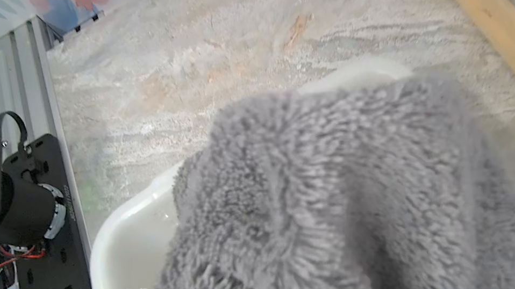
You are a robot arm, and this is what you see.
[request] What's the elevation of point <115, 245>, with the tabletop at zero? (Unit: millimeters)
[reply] 100
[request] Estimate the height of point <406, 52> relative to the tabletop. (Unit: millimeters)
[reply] 0
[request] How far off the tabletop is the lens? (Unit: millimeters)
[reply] 327
